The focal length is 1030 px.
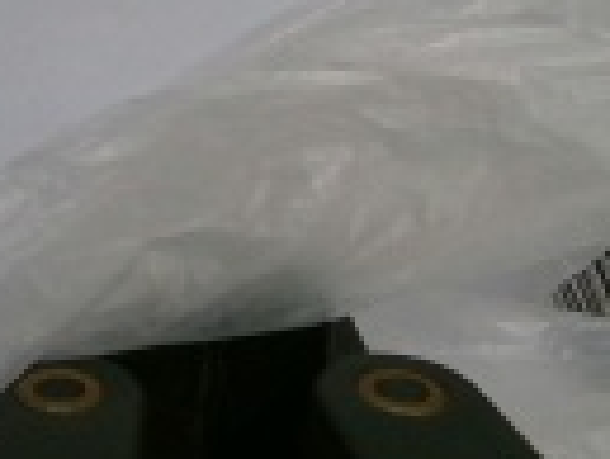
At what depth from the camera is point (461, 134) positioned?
4.21 inches

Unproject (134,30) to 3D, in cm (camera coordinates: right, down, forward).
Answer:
(-2.0, -2.3, 11.9)

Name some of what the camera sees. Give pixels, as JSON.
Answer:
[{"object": "film", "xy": [172, 220]}]

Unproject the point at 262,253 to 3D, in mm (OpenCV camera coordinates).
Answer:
(-4, 2, 94)

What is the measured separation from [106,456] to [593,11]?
76 millimetres

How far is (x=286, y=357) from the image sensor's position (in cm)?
8.7

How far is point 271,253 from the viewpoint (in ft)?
0.310

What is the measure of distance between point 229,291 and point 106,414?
0.022 meters

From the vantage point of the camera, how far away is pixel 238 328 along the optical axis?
0.302ft

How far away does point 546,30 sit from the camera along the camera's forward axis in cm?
11.4

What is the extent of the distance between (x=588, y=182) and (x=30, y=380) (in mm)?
66

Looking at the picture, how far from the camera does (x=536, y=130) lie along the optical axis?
0.364ft

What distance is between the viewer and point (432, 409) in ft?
0.250

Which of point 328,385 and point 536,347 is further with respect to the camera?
point 536,347

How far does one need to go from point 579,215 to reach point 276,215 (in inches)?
1.44

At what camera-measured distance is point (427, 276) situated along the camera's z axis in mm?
105

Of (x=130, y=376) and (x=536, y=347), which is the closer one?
(x=130, y=376)
